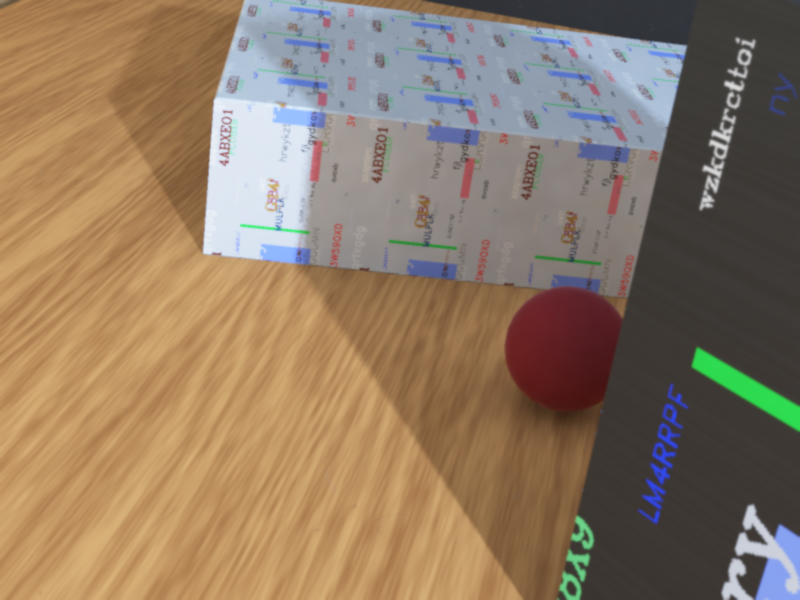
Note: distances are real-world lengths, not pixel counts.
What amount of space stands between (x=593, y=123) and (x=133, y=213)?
0.600 feet

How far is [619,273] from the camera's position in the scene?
1.620ft

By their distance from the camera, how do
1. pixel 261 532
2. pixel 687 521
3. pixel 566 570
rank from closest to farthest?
pixel 687 521
pixel 566 570
pixel 261 532

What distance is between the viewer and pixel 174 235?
1.629 feet

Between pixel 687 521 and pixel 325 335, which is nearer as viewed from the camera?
pixel 687 521

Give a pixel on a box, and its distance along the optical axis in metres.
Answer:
[436, 146], 0.468 metres

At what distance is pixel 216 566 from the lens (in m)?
0.322

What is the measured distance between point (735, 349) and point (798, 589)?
4.8 cm

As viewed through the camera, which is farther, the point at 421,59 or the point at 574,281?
the point at 421,59

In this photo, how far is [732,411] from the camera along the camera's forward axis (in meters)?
0.258

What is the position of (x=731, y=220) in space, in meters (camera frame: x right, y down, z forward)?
(0.064, -0.015, 0.250)

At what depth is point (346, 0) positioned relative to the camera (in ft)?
2.877

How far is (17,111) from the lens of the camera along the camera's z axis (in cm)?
59.7

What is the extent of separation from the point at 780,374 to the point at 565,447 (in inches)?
6.03

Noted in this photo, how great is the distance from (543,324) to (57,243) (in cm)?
19.1

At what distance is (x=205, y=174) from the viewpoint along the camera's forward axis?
55.8 cm

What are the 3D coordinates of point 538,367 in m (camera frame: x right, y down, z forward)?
(0.042, 0.021, 0.395)

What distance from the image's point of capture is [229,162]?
1.536 ft
